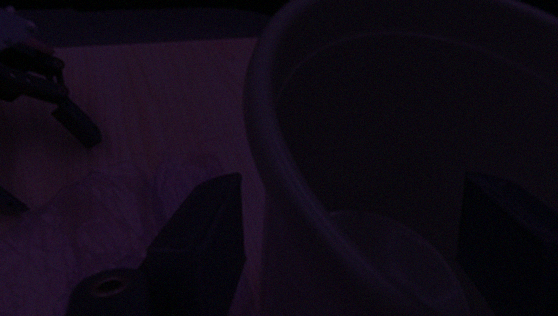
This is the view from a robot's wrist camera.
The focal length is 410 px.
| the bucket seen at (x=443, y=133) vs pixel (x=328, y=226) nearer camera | pixel (x=328, y=226) |
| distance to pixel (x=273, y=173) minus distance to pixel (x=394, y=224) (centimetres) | -15.6 |
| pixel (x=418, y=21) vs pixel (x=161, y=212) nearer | pixel (x=418, y=21) |
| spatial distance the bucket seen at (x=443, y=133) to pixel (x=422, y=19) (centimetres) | 6.8 |
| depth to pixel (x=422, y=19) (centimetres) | 21.3 |
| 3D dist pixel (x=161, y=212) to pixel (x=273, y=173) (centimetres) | 23.5 |
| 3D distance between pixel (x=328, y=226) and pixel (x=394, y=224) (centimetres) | 17.6 |
